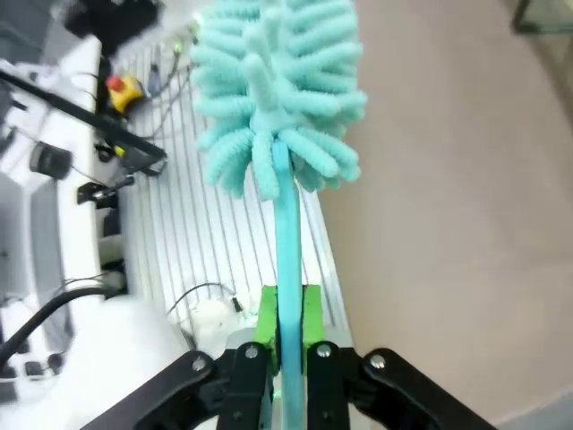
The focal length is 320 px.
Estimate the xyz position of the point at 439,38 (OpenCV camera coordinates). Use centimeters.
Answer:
(25.2, -30.1, 43.3)

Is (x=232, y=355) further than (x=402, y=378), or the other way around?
(x=232, y=355)

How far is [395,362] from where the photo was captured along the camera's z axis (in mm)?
88

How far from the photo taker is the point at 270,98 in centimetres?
10.3

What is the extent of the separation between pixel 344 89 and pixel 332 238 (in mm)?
348

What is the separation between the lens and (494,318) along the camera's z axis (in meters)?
0.367

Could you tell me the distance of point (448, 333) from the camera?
38.4cm

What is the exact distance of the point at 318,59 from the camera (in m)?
0.104

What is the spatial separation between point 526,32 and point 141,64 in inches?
36.78

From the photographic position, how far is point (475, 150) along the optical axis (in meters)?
0.402

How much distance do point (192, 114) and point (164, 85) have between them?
140 mm

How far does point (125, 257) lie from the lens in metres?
0.711

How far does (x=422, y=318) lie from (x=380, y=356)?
35.6cm

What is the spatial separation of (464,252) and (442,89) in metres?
0.245

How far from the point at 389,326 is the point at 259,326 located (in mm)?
348

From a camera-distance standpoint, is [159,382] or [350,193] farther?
[350,193]

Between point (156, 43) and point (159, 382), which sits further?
point (156, 43)

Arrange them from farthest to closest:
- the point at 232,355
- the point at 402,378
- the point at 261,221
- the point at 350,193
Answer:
the point at 261,221 > the point at 350,193 > the point at 232,355 > the point at 402,378

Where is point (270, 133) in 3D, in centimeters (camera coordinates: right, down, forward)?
(-0.5, -3.0, 11.0)

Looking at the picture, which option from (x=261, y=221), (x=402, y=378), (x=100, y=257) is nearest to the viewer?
(x=402, y=378)

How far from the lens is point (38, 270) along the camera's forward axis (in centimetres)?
67.4

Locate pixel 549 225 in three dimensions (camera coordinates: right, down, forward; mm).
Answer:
(379, 7, 356)

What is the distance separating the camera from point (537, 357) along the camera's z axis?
335mm
